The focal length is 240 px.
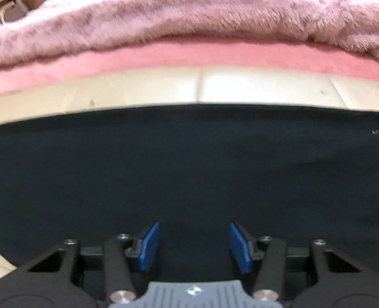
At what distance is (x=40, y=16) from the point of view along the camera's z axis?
0.429 meters

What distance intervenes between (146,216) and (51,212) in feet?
0.317

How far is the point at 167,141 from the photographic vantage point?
236 mm

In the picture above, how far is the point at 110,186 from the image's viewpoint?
0.201 metres

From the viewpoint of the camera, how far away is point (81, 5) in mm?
398

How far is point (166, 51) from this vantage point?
392 mm

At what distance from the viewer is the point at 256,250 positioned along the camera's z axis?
0.304 ft

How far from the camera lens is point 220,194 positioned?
18.2 centimetres

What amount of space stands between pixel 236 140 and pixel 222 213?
8.0cm

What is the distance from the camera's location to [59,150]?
0.235 metres

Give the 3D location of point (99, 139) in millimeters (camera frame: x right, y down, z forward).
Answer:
(-97, -16, 249)

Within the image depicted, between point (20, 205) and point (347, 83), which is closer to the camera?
point (20, 205)

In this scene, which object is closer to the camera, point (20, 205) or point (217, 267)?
point (217, 267)

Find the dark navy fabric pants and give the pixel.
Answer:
[198, 171]

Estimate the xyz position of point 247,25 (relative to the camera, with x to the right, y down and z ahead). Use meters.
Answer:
(0.098, -0.222, 0.367)

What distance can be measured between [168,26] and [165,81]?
12.8 cm

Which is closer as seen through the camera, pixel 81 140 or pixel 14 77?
pixel 81 140

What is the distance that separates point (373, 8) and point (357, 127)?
1.003ft
